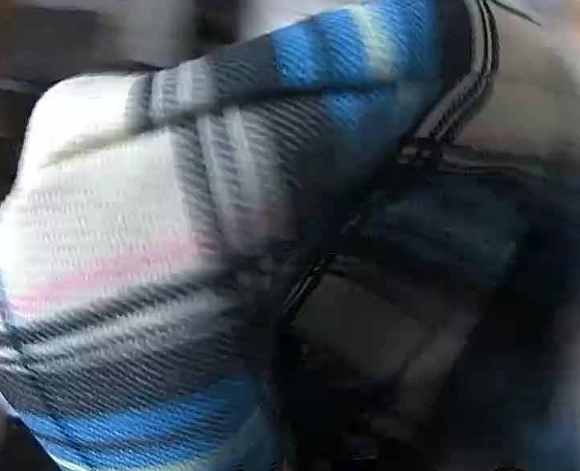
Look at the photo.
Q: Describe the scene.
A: A piece of plaid fabric fills most of the view, with white, dark grey, blue, pink and pale yellow bands. It is bunched and folded, with a brightly lit part on the left and a deeply shadowed part on the right. The background is dark grey and blurred.
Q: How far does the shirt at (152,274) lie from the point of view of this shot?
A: 0.056 meters
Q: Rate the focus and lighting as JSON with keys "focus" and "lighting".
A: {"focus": "blurry", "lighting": "uneven, bright on the left and dark at lower right"}
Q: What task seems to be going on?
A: Probably handling or folding cloth
